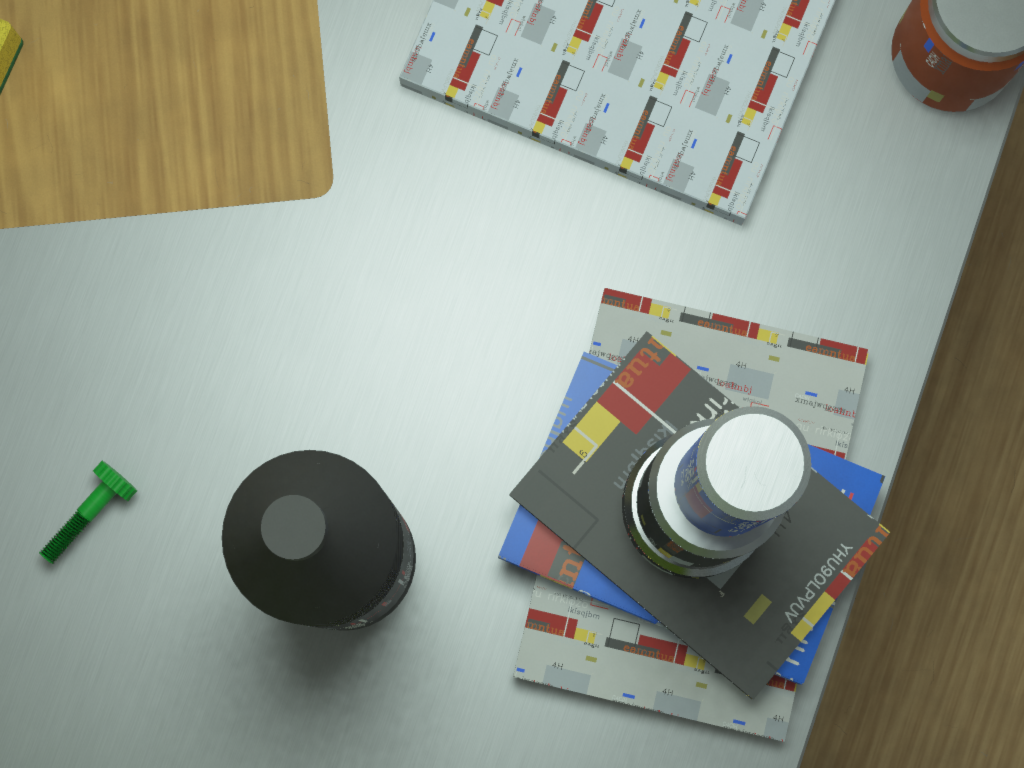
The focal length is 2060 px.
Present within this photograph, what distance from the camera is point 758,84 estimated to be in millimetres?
1284

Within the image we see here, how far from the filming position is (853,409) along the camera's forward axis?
126.0cm

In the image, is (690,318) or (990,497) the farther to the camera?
(990,497)

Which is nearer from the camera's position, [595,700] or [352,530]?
[352,530]

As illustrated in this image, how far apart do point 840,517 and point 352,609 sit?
337mm

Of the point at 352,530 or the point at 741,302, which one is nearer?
the point at 352,530

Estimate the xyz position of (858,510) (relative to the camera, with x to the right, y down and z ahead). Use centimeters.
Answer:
(20.6, 7.5, 122.1)

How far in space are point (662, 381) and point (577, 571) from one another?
0.124m

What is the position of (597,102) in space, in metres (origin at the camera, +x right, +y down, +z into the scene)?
(0.053, -0.175, 1.282)

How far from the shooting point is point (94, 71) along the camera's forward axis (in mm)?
1305

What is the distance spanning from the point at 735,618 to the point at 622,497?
0.098m

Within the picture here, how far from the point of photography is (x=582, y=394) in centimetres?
124.0

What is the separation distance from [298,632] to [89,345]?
0.222 m

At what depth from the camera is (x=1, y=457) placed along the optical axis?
50.12 inches

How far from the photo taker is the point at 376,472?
50.11 inches

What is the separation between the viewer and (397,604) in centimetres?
124.6

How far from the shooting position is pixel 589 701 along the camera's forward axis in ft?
4.117

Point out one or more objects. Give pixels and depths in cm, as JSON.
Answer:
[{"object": "can", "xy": [742, 472], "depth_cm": 94.4}, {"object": "bottle", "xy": [317, 542], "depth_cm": 95.6}]
